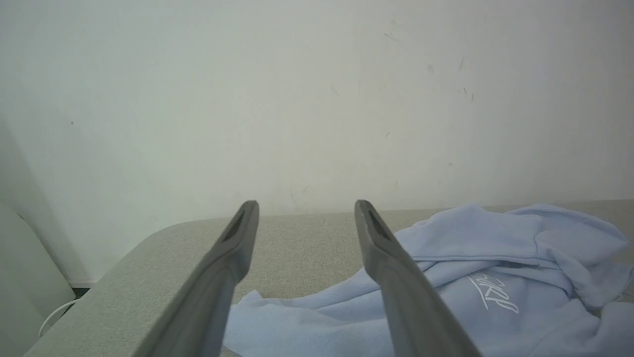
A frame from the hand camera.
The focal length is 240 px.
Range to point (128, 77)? Point (128, 77) sits about 0.540 metres away.
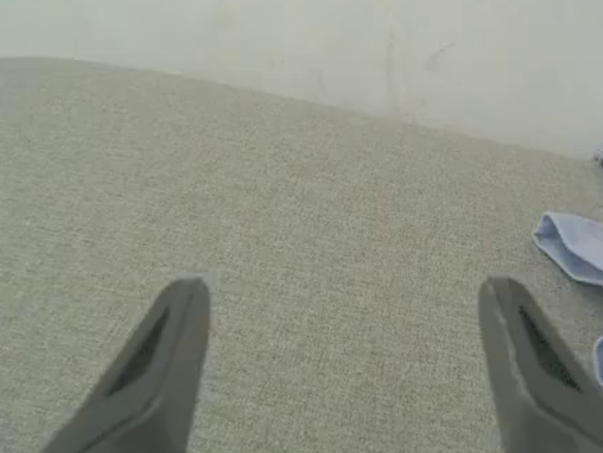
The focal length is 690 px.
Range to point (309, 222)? Point (309, 222) sits about 0.299 metres away.
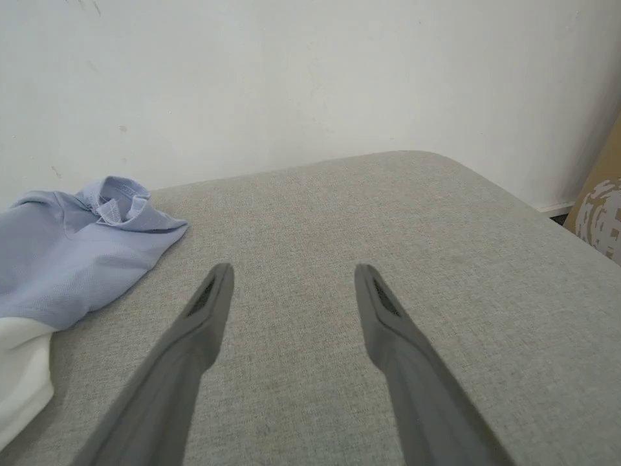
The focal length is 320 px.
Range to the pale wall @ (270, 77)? The pale wall @ (270, 77) sits about 0.472 metres away.
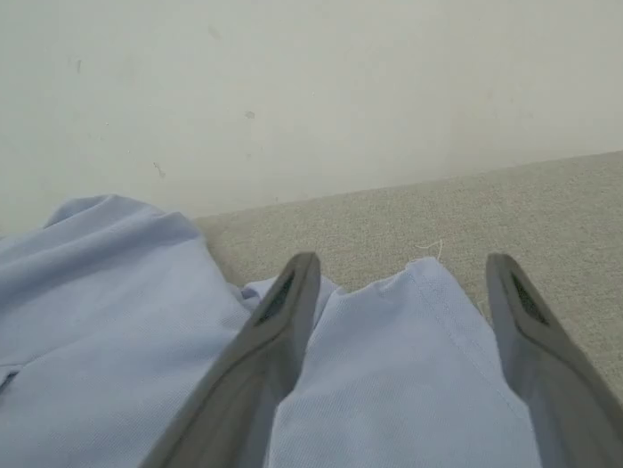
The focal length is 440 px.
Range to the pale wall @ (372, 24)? The pale wall @ (372, 24) sits about 0.429 metres away.
